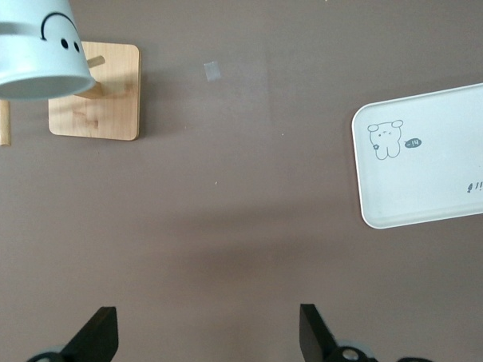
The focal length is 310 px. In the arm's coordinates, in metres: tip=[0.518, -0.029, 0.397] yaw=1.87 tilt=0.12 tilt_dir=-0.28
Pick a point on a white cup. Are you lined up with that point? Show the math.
White cup: pixel (25, 39)
Spot straight below the gripper: (239, 186)
Gap right in the image ≈ -0.167 m
Gap up in the image ≈ 0.176 m
Image right, in the arm's axes = (cos(yaw), sin(yaw)) = (cos(1.87), sin(1.87)) = (-0.295, 0.956)
Image up, in the arm's axes = (-sin(yaw), cos(yaw)) = (-0.956, -0.295)
Move = gap right × image right + gap up × image up = -0.167 × (-0.295, 0.956) + 0.176 × (-0.956, -0.295) = (-0.119, -0.212) m
New position = tip + move = (0.518, -0.029) + (-0.119, -0.212) = (0.399, -0.241) m
Distance to move = √((-0.119)² + (-0.212)²) = 0.243 m
Lined up (within 0.02 m)? 0.243 ≥ 0.02, so no
